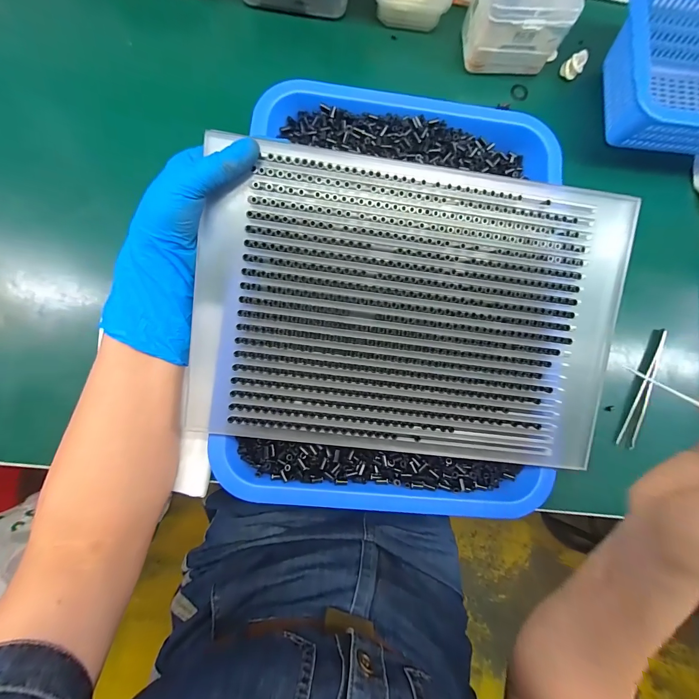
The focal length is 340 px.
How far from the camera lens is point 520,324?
0.912 feet

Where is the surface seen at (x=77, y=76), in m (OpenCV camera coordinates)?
(-0.330, -0.331, 0.413)

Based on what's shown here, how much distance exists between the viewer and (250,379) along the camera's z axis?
267mm

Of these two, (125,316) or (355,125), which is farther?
(355,125)

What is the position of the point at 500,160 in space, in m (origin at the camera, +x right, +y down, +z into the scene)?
(0.157, -0.196, 0.354)

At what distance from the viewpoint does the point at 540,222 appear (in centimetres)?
27.0

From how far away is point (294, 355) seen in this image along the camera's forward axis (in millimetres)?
269

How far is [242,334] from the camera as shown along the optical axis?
264 mm

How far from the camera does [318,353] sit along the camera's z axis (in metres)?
0.269

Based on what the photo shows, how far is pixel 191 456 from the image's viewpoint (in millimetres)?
302

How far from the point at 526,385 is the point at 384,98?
307 mm

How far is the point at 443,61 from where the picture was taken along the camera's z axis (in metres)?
0.385

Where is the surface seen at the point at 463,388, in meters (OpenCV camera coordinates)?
(0.093, 0.032, 0.278)

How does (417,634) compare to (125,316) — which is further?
(417,634)

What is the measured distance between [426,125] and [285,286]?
0.222 metres

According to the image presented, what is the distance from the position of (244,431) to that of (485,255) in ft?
0.779

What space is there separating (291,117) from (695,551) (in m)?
0.443

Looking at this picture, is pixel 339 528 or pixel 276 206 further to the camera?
pixel 339 528

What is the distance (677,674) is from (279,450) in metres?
1.686

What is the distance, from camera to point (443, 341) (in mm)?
274

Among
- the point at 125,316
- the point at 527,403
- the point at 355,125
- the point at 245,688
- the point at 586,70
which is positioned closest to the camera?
the point at 245,688

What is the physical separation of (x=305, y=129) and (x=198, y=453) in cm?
32.4

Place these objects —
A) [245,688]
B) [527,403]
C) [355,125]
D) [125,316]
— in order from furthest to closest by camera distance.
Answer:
[355,125] > [527,403] > [125,316] > [245,688]
